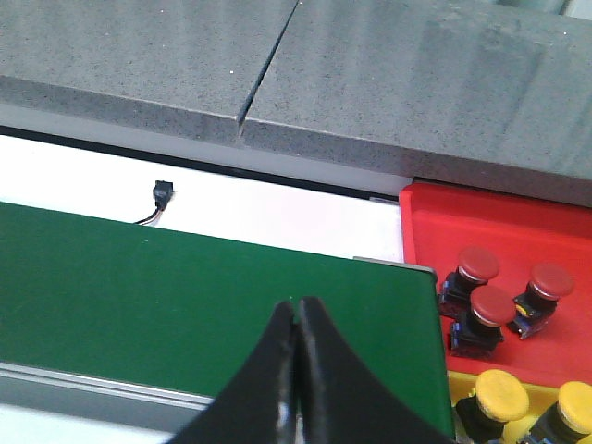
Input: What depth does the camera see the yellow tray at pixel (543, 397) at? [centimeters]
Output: around 37.5 centimeters
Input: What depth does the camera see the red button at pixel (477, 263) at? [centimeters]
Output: around 41.0 centimeters
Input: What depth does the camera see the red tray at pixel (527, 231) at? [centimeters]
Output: around 55.1 centimeters
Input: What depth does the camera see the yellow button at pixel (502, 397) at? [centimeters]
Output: around 32.0 centimeters
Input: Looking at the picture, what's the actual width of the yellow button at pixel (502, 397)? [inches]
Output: around 1.4 inches
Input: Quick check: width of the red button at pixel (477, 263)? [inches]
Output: around 1.4 inches
